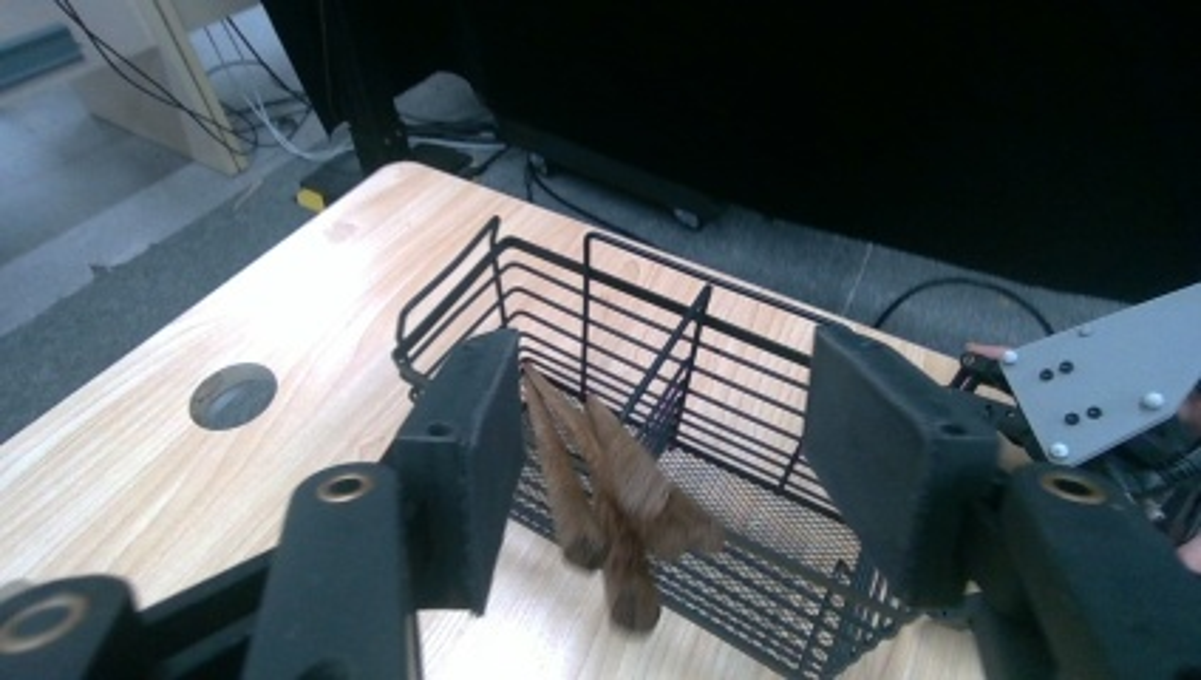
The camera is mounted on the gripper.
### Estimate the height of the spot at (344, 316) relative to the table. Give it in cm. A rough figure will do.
0

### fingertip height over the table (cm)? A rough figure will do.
22

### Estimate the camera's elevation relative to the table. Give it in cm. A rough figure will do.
31

